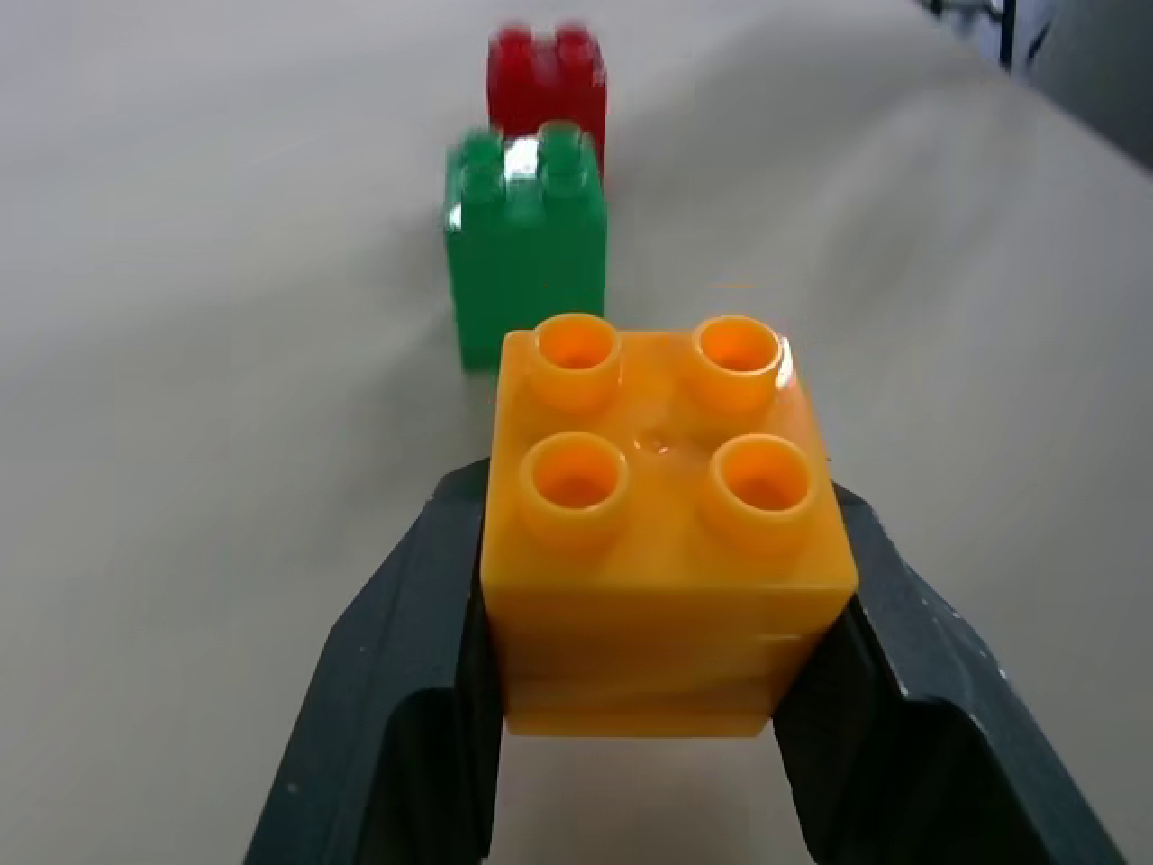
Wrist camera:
(1) Please work out how wide the orange cube at (667,557) is. Measure in centimetres. Roughly is fine. Tell me briefly.
Solution: About 3 centimetres across.
(2) How far does the camera sit from the red cube at (546,80), in centimetres? Roughly is fine. Tell me briefly.
Solution: About 19 centimetres from the camera.
(3) How far apart, point to point, are the orange cube at (667,557) and the red cube at (546,80), in centimetres? Roughly is fine. Tell me briefly.
Solution: About 17 centimetres.
(4) distance camera the orange cube at (667,557)
Measure in centimetres. Roughly is fine. Tell me briefly.
Solution: Depth: 6 centimetres.
